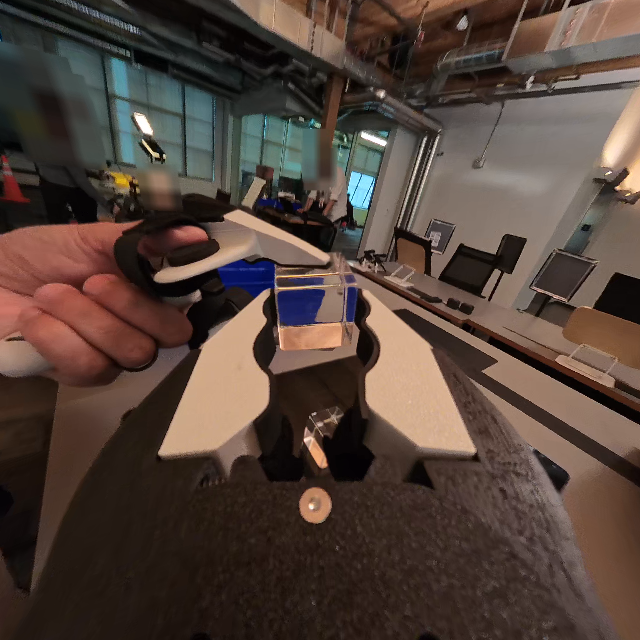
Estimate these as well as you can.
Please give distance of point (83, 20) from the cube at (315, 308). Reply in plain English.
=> The straight-line distance between point (83, 20) and the cube at (315, 308) is 6.80m.
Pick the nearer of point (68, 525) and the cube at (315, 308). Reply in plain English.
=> Of point (68, 525) and the cube at (315, 308), the shallower in depth is point (68, 525).
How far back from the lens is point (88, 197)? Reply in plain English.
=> From the viewpoint of this photo, point (88, 197) is 2.51m away.
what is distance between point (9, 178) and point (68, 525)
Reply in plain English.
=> Measured point to point, point (9, 178) and point (68, 525) are 7.05m apart.
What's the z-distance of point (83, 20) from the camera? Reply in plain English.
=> Point (83, 20) is at a depth of 3.96m.
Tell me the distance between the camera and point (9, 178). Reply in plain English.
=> The distance between the camera and point (9, 178) comes out to 4.39m.
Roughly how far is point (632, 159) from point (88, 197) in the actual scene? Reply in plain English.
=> Straight-line distance, point (632, 159) to point (88, 197): 7.22m.
